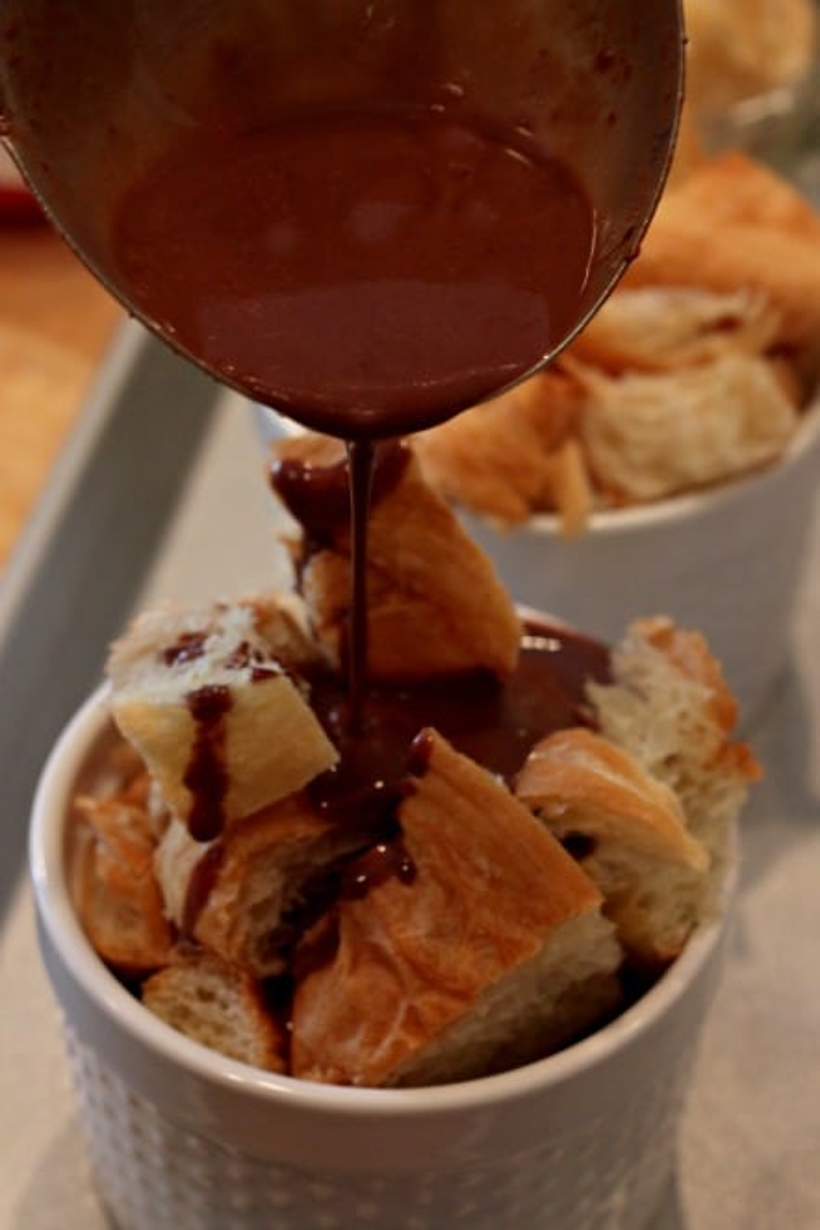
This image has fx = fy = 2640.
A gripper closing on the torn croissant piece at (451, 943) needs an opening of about 1.3 in.
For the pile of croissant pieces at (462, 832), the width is 3.5 in.
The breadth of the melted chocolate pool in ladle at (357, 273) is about 2.2 in.
